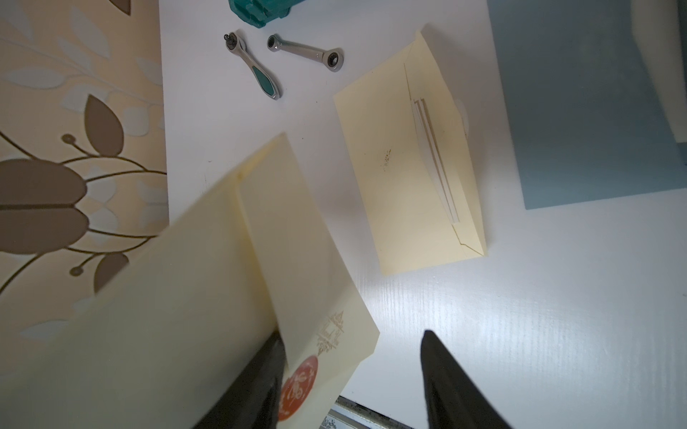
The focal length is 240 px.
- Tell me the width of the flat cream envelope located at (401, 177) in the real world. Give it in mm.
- Around 126 mm, I'd say.
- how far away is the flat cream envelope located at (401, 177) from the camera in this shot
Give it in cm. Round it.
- Roughly 27 cm.
